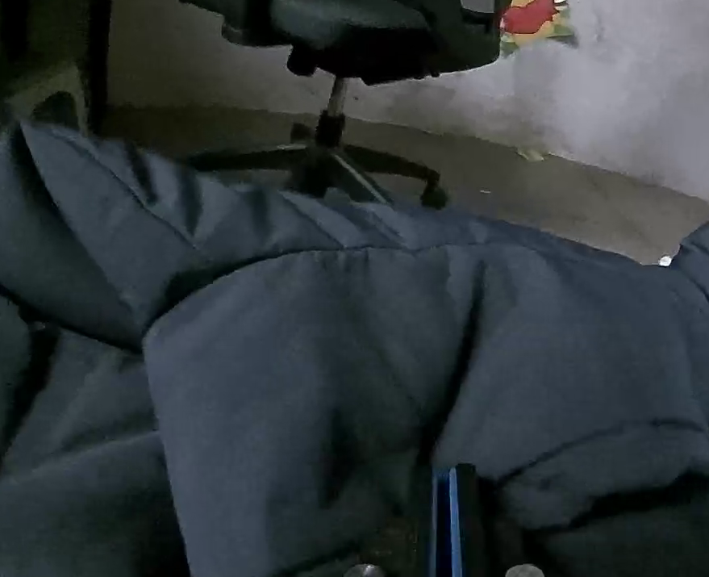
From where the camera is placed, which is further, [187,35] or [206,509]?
[187,35]

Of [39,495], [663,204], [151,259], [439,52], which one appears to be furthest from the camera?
[663,204]

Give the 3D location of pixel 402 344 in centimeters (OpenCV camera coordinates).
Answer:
(1.2, 1.4, 12.2)

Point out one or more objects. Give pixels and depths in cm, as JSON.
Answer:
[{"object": "dark navy puffer jacket", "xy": [303, 356], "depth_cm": 11.1}]

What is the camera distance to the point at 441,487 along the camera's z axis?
0.104m

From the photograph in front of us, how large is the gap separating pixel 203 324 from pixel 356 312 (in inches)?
1.50

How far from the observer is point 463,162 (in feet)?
4.932

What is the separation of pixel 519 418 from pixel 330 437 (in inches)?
1.91

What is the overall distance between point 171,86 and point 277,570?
5.237 feet

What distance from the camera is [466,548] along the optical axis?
0.261ft

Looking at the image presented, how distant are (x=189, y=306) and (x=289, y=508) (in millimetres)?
56

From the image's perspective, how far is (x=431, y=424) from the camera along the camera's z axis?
4.66 inches

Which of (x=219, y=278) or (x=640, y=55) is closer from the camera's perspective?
(x=219, y=278)

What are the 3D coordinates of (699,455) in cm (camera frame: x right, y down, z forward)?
(10.7, 5.0, 12.0)

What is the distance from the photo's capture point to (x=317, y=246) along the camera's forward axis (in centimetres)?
13.5

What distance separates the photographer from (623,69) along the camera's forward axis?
1524 millimetres

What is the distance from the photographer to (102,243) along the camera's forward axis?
4.96 inches

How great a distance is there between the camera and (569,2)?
135.2cm
